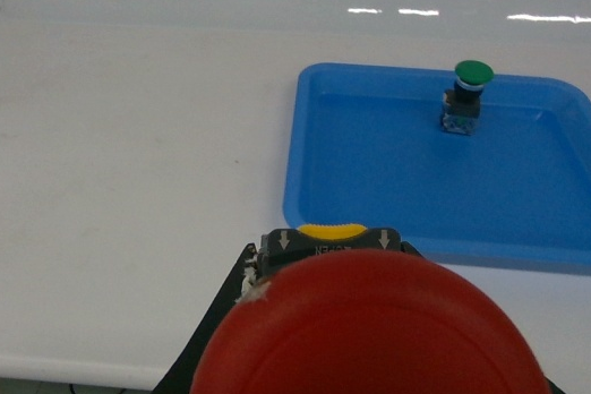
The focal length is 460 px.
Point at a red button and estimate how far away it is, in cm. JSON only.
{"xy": [367, 352], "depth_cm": 6.5}
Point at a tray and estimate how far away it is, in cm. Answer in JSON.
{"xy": [367, 171], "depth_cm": 45.9}
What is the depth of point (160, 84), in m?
0.576
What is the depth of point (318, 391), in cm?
6.3
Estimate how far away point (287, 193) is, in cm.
40.7
